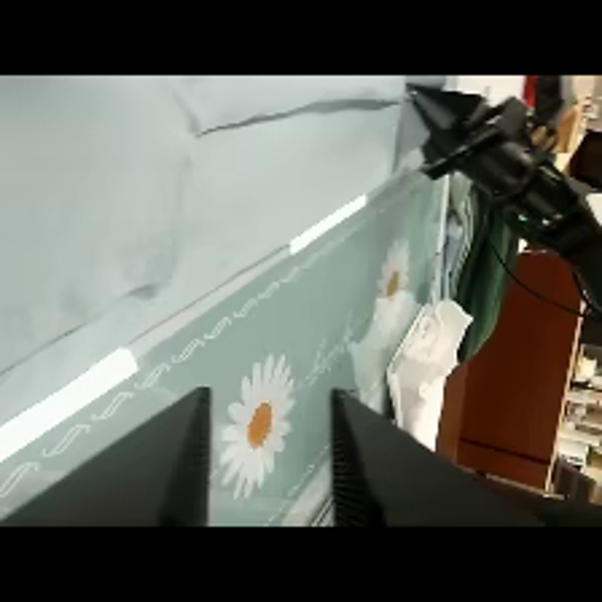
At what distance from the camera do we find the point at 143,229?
1.166ft

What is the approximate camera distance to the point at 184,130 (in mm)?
368

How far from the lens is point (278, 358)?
0.538 m

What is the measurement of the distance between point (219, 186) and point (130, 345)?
117 millimetres

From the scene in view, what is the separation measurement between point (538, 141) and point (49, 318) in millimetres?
526

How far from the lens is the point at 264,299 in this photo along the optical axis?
496 mm

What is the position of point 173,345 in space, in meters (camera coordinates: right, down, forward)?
(-0.067, 0.021, 0.403)

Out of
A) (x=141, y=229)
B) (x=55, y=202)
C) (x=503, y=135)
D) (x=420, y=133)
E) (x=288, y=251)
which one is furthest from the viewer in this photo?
(x=420, y=133)

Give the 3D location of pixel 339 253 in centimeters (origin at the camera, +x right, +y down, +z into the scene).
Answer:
(5.6, -5.4, 60.8)

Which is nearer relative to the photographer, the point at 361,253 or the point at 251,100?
the point at 251,100

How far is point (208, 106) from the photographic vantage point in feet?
1.257

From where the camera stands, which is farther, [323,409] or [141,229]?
[323,409]

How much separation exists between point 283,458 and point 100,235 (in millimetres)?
324

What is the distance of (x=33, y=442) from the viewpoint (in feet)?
1.040

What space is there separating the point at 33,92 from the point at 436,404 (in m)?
0.748

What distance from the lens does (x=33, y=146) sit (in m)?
0.281

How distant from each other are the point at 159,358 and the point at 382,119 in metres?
0.364

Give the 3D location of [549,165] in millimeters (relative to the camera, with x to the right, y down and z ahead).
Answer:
(265, -144, 635)

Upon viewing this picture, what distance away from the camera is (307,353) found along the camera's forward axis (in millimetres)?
590

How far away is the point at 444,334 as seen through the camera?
0.903 metres

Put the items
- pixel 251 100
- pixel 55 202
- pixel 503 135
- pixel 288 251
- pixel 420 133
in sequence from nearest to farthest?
pixel 55 202, pixel 251 100, pixel 288 251, pixel 503 135, pixel 420 133

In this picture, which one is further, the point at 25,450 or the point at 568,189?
the point at 568,189

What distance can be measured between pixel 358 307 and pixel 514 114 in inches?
9.70
